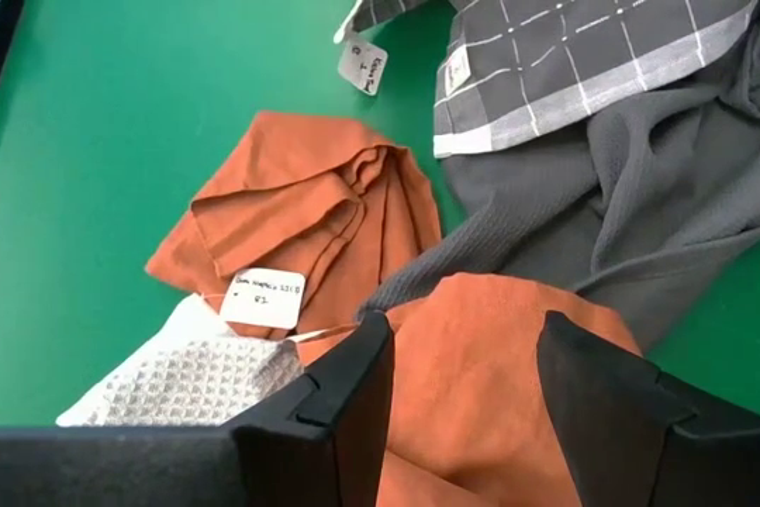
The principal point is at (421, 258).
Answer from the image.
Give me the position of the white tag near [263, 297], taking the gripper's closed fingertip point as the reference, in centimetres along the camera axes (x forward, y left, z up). (17.5, 10.9, -0.6)
